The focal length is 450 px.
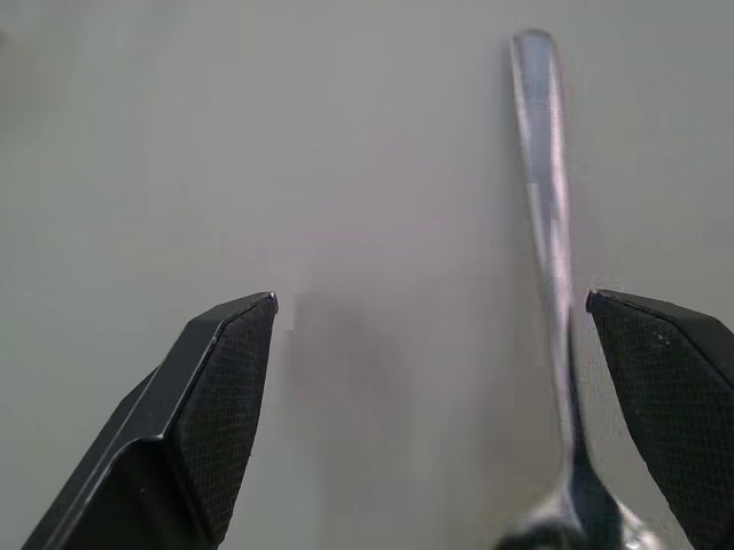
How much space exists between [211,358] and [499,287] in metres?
0.078

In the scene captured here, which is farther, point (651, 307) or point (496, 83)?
point (496, 83)

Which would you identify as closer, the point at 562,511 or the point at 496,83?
the point at 562,511

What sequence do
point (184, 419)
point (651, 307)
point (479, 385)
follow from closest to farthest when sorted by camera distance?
1. point (184, 419)
2. point (651, 307)
3. point (479, 385)

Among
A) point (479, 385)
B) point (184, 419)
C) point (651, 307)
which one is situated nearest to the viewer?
point (184, 419)

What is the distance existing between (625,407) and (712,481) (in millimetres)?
23

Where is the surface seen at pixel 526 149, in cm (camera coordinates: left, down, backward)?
(-4.7, -3.5, -12.8)

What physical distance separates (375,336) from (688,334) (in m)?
0.068

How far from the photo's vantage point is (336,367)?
4.51 inches

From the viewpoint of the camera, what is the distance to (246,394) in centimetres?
8.1

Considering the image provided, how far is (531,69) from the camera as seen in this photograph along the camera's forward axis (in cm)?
13.5

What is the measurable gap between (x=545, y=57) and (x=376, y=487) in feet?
0.428

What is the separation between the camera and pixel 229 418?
73mm

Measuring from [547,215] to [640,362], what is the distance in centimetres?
5.0

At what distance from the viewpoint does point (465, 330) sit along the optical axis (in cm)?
11.7

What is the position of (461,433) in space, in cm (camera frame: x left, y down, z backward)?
(-2.4, 3.8, -10.8)

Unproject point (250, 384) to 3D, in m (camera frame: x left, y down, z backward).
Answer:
(0.021, 0.020, -0.084)

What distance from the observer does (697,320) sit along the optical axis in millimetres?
74

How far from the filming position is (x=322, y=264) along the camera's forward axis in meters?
0.125

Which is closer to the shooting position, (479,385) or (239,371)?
(239,371)

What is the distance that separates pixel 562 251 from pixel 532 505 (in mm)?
62

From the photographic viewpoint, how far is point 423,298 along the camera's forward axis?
12.1cm

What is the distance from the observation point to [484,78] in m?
0.137
